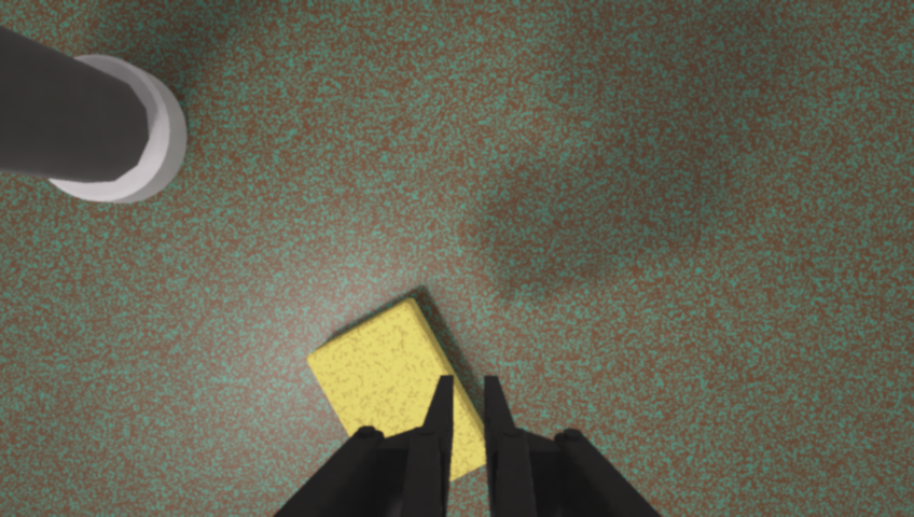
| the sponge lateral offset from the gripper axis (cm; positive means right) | -4.4 |
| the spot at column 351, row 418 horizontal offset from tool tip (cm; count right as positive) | -7.0 |
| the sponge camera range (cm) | 25.8 |
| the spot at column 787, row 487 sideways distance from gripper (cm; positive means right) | +21.6 |
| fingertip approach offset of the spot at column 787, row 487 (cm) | 13.0 |
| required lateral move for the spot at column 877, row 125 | right |
